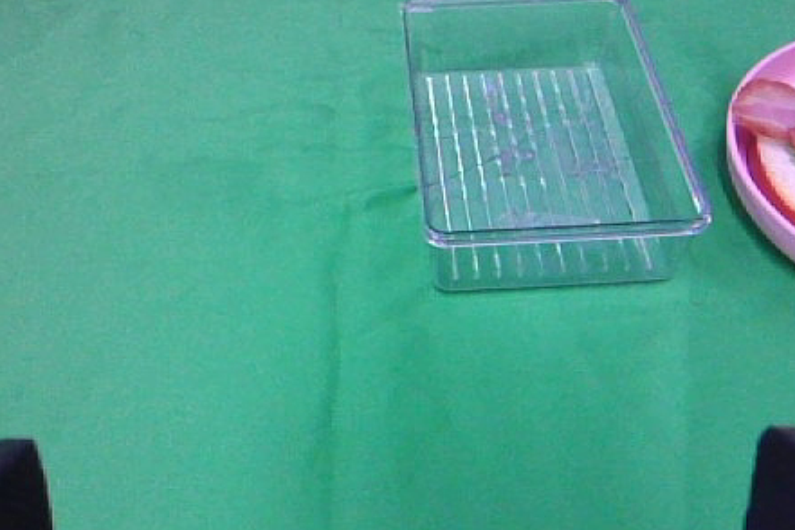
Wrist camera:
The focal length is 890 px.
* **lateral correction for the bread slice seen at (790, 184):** right
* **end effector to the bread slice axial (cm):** 33.9
